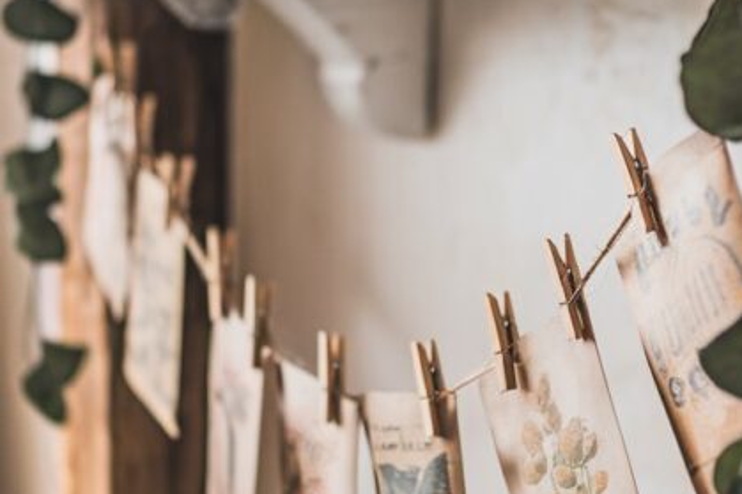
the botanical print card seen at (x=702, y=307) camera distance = 1005 millimeters
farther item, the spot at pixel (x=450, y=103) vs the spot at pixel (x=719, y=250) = The spot at pixel (x=450, y=103)
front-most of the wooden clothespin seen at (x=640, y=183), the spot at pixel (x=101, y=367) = The wooden clothespin seen at (x=640, y=183)
